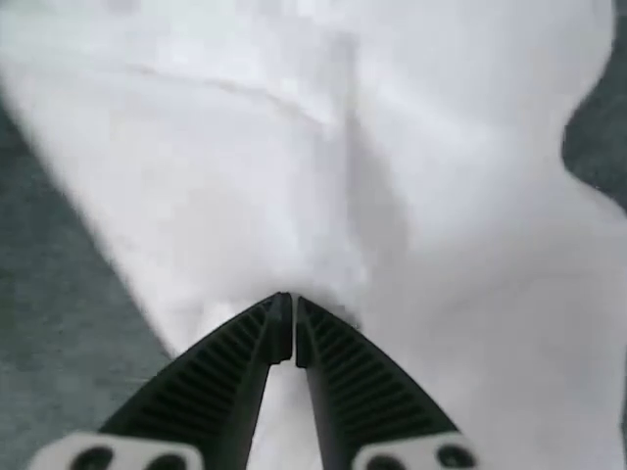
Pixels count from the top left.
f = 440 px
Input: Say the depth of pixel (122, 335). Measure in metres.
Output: Approximately 0.154 metres
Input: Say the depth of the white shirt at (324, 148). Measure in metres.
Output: Approximately 0.125 metres
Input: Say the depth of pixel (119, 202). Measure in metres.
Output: Approximately 0.133 metres
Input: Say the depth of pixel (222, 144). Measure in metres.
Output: Approximately 0.125 metres
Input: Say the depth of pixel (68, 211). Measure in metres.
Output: Approximately 0.134 metres
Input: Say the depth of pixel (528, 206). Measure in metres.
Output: Approximately 0.131 metres
